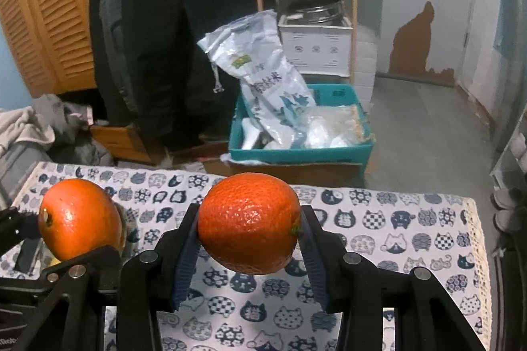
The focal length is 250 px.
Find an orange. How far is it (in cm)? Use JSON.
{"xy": [249, 216], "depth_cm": 9.0}
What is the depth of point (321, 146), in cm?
56.8
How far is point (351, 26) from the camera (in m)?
0.619
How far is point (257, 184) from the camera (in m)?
0.098
